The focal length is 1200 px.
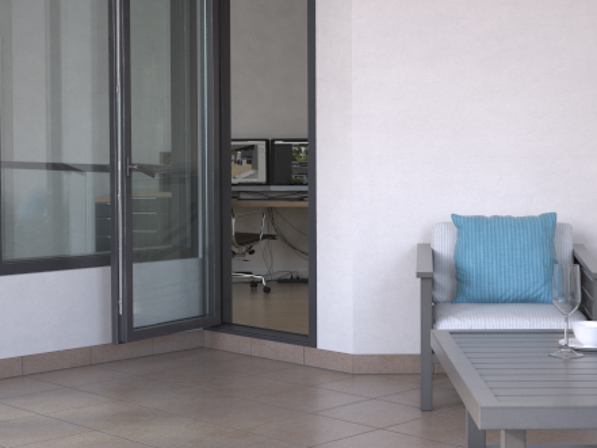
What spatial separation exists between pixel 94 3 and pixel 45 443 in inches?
100

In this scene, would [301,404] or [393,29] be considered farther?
[393,29]

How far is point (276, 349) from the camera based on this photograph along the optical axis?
6.32m

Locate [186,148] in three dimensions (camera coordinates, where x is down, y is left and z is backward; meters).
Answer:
(-0.41, 0.60, -6.42)

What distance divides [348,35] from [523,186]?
1128mm

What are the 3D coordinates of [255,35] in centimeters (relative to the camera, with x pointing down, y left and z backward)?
(-167, 38, -1064)

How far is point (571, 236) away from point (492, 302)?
1.82 ft

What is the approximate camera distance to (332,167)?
19.6 ft

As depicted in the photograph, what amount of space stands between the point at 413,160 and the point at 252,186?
481 centimetres

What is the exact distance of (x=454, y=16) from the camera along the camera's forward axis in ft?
19.1

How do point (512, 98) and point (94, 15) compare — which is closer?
point (512, 98)

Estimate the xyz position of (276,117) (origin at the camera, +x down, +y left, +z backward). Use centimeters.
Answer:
(-95, 19, -1068)

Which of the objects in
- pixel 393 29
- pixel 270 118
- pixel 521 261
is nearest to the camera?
pixel 521 261

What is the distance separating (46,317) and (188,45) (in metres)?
1.62

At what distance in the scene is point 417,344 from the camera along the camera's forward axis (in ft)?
19.4

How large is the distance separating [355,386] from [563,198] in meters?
1.38

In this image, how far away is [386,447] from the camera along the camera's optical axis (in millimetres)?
4510

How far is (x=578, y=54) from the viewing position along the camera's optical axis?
5.81m

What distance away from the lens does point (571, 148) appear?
5845mm

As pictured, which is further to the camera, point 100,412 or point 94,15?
point 94,15

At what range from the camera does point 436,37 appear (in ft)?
19.1

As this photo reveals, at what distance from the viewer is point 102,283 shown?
6.26 m

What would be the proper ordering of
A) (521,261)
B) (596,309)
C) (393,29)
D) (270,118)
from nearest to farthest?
(596,309) → (521,261) → (393,29) → (270,118)
